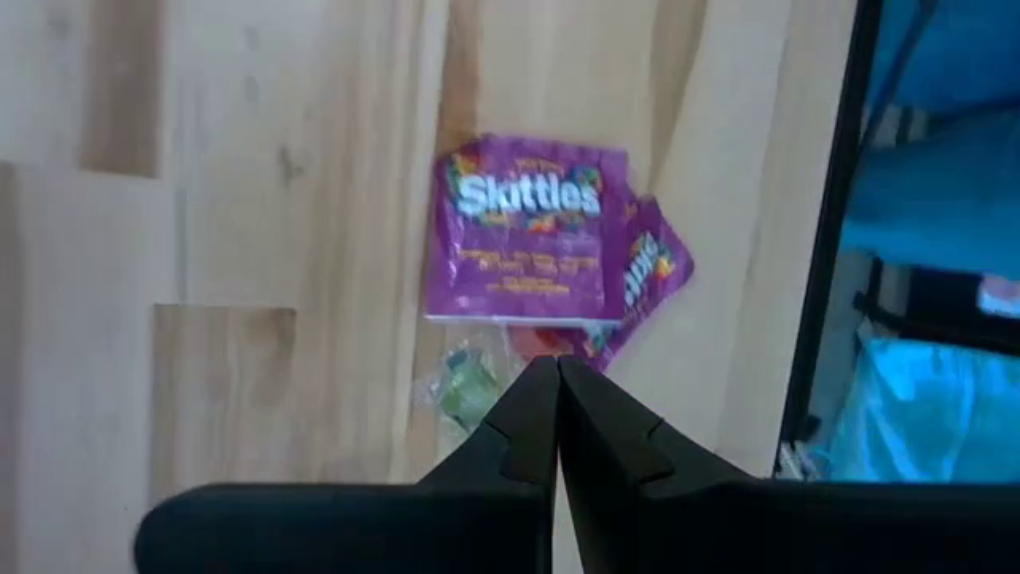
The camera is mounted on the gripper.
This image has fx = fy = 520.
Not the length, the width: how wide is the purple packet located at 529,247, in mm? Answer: Around 79 mm
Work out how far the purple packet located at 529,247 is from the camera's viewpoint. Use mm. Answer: Around 203 mm
